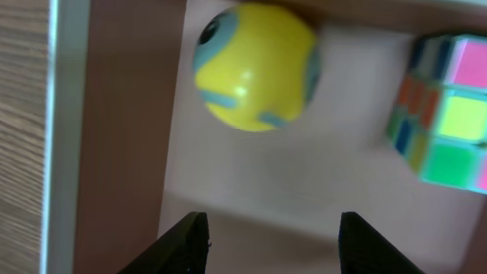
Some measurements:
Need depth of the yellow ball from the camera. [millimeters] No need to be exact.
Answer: roughly 115 millimetres
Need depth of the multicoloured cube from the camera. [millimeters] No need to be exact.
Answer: roughly 113 millimetres
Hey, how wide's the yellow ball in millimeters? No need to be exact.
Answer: roughly 53 millimetres
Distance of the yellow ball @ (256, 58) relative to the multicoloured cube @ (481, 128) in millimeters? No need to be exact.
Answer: roughly 87 millimetres
